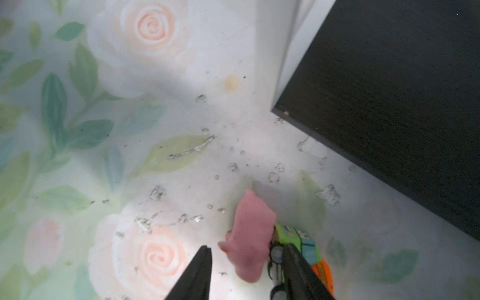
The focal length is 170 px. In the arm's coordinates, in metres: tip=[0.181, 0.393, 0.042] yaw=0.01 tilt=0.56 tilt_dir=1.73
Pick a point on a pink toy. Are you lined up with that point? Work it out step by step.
Pink toy: pixel (245, 246)
Spot straight below the gripper: (243, 244)
Offset right in the picture ≈ 0.002 m
Offset up in the picture ≈ -0.001 m
Picture right, in the arm's axes = (cos(yaw), sin(yaw)) = (cos(0.01), sin(0.01)) = (1.000, 0.010)
Picture up, in the arm's axes = (-sin(yaw), cos(yaw)) = (-0.010, 1.000)
Move = offset right * picture right + offset up * picture up = 0.002 * (1.000, 0.010) + (-0.001) * (-0.010, 1.000) = (0.002, -0.001) m
New position = tip + move = (0.181, 0.393) + (0.002, -0.001) = (0.183, 0.392) m
Length of the move = sqrt(0.002^2 + (-0.001)^2) = 0.002 m
Lined up (within 0.02 m)? 0.002 < 0.02, so yes
